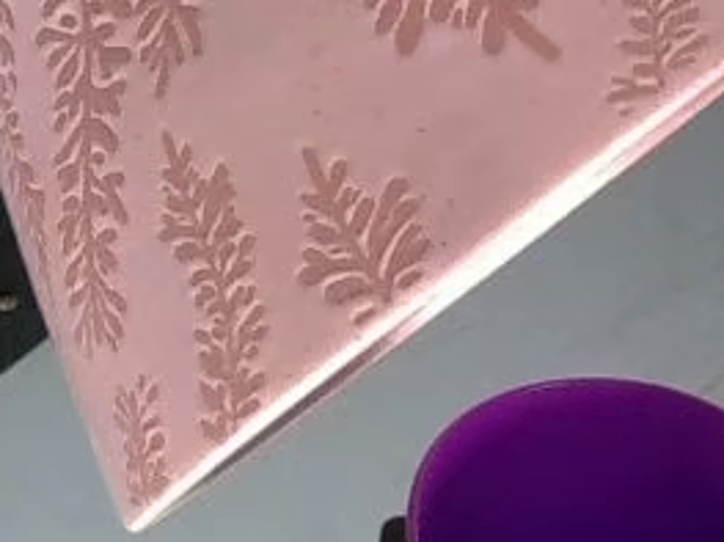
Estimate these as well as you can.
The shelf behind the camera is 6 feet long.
Query: For pixel (546, 100) and pixel (370, 375), whose distance to the camera is larger?
Result: Pixel (370, 375)
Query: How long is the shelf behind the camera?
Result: 6 feet
Query: How far does pixel (218, 64) lie from the point of view of this shot, in centimetres? A rough figure will do.
Result: 11 cm
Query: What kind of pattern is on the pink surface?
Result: Branching, leaf-like shapes
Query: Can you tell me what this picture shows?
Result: A pink, glossy-edged object with a leafy pattern is seen close up above a grey surface, with part of a rounded purple object at the lower right.
Query: Is the distance from the camera to the point at (389, 17) greater than the distance to pixel (119, 458)? (Y/N)
Result: N
